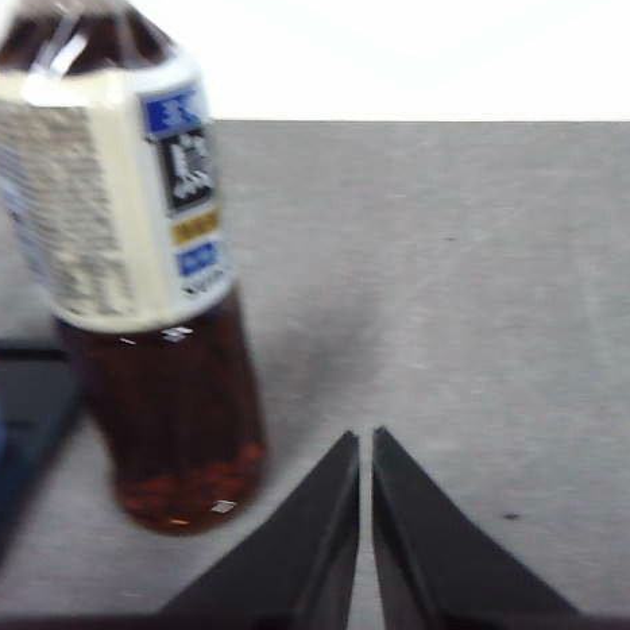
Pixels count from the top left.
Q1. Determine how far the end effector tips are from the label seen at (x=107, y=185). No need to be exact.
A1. 10 cm

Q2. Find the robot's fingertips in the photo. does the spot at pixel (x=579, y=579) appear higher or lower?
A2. Lower

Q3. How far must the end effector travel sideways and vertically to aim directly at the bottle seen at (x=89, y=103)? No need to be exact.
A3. Left 7 cm, then up 6 cm

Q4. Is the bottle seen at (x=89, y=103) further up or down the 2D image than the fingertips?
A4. Up

